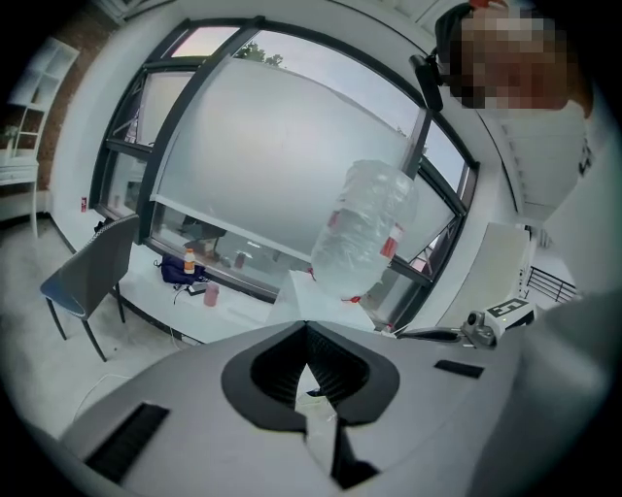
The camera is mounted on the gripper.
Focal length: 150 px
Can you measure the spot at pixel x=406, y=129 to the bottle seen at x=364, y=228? Around 1.230 m
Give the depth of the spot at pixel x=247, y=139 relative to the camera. Around 0.793 m
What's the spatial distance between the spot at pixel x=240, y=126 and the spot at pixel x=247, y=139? Around 0.113 m
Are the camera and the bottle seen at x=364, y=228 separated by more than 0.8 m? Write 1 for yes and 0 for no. 0
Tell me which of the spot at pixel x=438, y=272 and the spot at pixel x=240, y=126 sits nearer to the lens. The spot at pixel x=240, y=126
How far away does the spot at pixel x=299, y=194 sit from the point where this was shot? Around 0.942 m
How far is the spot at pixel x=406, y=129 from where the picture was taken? Around 0.882 m
